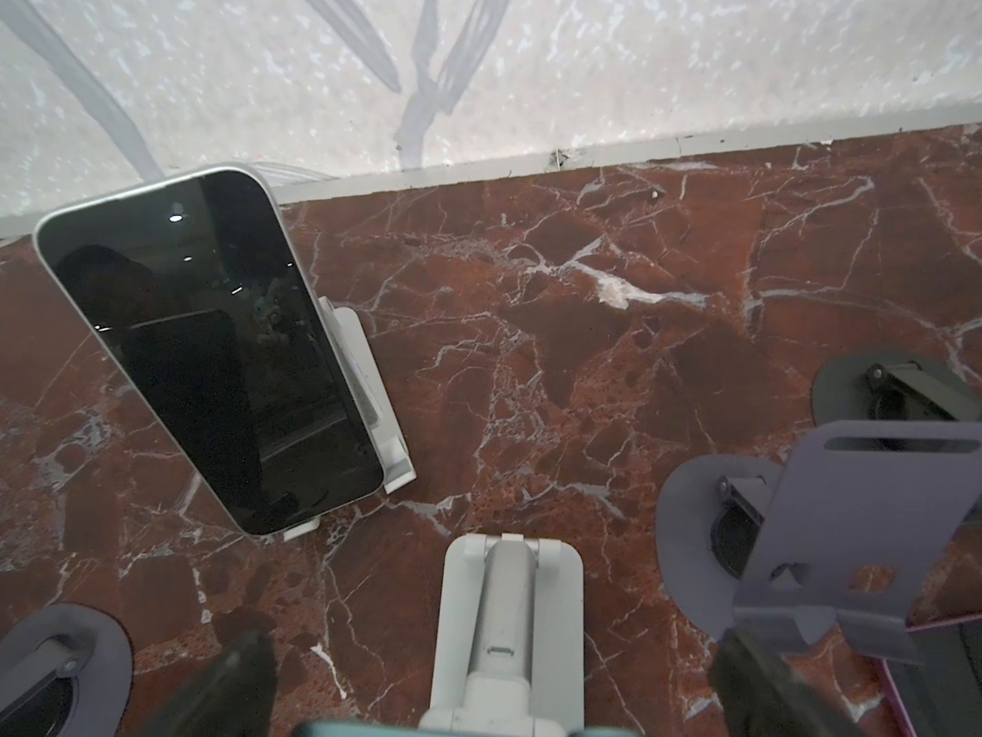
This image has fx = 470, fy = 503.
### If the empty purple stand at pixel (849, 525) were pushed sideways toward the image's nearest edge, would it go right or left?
right

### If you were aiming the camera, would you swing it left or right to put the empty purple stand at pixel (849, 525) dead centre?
right

